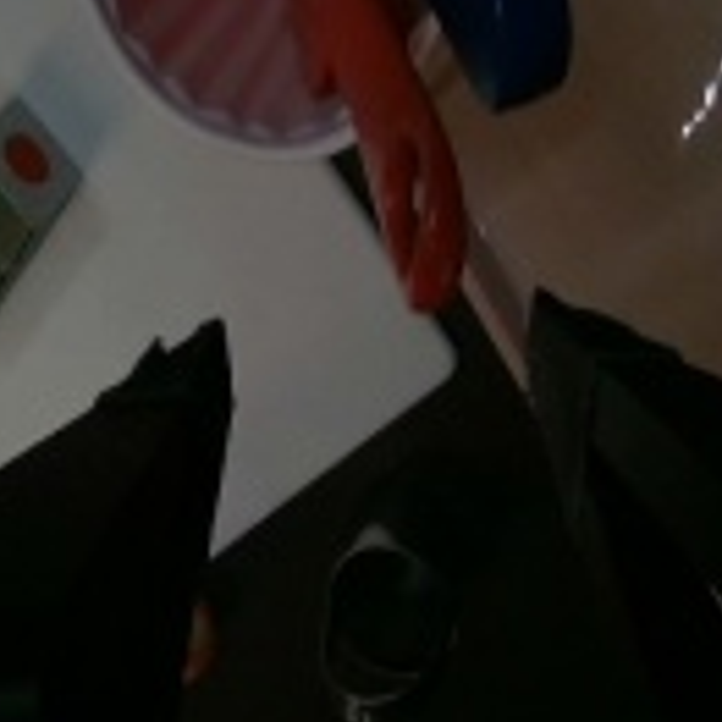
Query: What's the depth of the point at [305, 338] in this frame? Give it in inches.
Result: roughly 14.4 inches
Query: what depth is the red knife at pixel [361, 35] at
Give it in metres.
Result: roughly 0.192 metres
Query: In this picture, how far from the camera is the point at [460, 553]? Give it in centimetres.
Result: roughly 38.8 centimetres
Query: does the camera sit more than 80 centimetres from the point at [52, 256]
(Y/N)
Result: N
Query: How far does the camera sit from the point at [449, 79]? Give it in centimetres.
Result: roughly 30.4 centimetres
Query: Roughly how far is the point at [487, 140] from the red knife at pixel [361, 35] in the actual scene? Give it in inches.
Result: roughly 5.0 inches
